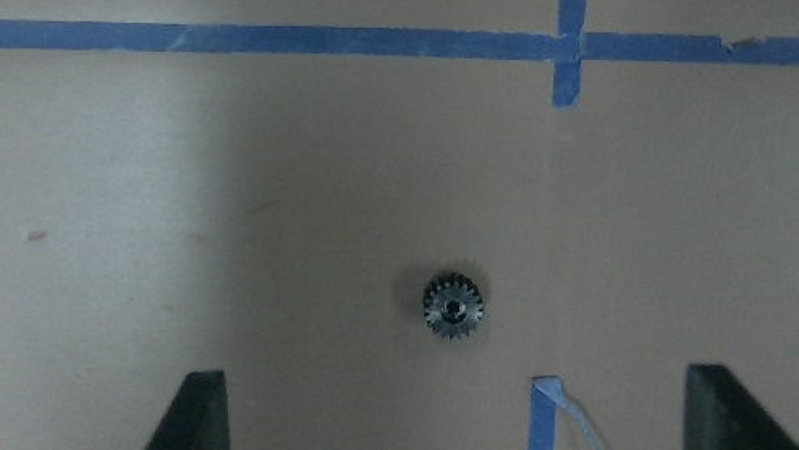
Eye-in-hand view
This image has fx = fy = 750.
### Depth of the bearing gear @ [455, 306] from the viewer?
Around 27.3cm.

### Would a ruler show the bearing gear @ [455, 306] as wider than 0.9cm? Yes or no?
yes

